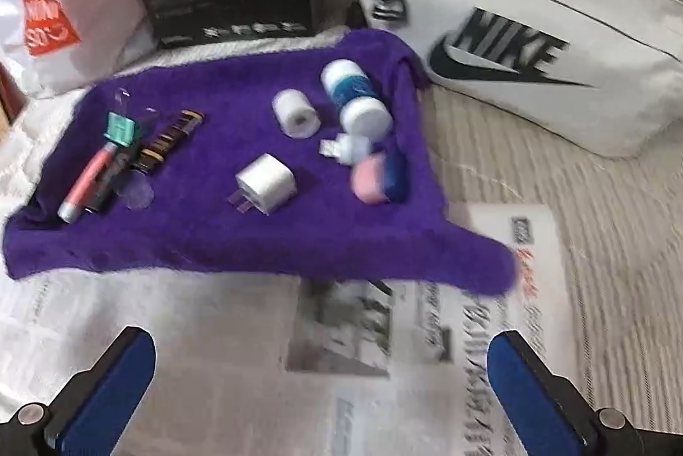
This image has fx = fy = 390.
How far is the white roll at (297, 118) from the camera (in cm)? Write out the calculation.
True size: about 4.4 cm
Endpoints: (284, 90), (307, 137)
Size in pixels = sqrt((307 - 284)^2 + (137 - 90)^2) = 52 px
Depth = focal length * true size / size in pixels = 390 * 4.4 / 52 = 33.0 cm
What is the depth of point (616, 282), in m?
0.217
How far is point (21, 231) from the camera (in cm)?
25.4
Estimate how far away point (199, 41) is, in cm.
44.6
